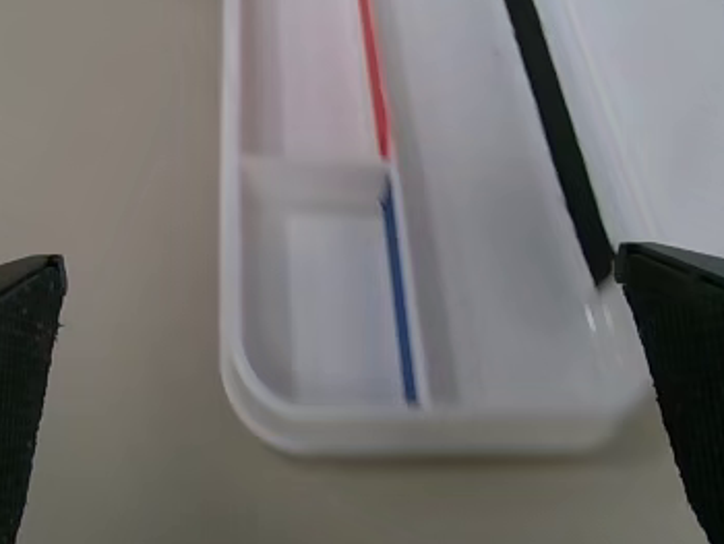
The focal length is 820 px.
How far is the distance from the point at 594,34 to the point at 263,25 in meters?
0.098

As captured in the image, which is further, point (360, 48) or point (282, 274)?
point (360, 48)

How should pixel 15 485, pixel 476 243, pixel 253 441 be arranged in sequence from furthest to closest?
pixel 476 243 > pixel 253 441 > pixel 15 485

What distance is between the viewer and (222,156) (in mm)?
202

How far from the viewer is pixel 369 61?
0.765 feet

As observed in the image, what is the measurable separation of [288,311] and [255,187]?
0.110 feet

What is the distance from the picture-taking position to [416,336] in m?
0.189

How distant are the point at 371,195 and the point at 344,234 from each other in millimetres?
13

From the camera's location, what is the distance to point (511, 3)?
0.854 feet

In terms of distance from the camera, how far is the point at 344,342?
0.189m

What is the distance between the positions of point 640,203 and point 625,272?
0.381 ft

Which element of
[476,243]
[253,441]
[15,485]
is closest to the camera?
[15,485]

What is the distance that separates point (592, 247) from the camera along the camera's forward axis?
211 mm

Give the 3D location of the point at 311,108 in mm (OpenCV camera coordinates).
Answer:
(-14, -45, 224)

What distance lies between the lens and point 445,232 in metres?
0.212

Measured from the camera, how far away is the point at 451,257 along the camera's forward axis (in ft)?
0.681

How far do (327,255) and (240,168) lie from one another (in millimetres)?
30

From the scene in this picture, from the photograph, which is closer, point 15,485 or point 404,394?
point 15,485

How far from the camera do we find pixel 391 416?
168 mm

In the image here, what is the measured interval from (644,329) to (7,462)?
0.073 metres

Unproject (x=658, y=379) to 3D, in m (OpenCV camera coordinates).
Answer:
(0.033, 0.012, 0.097)

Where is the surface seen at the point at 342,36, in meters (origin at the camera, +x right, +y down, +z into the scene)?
(-0.006, -0.071, 0.241)
